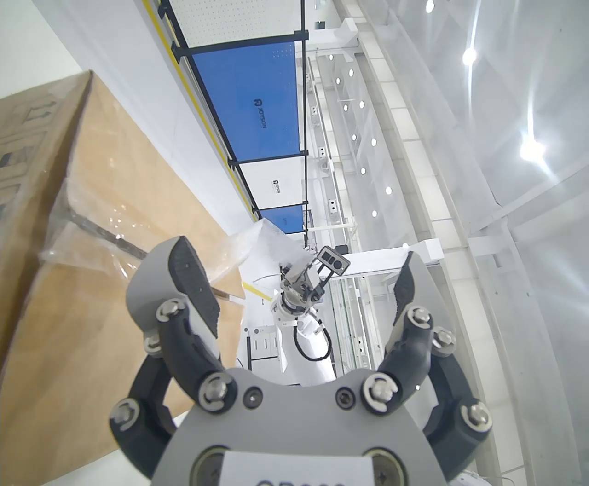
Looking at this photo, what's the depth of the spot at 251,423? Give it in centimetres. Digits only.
6.3
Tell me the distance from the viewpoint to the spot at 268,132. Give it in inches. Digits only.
112.5
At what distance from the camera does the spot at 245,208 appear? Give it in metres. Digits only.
4.071
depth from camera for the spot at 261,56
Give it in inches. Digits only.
78.6
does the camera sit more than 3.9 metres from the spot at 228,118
no
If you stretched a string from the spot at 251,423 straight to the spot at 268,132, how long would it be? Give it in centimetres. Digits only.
320.0
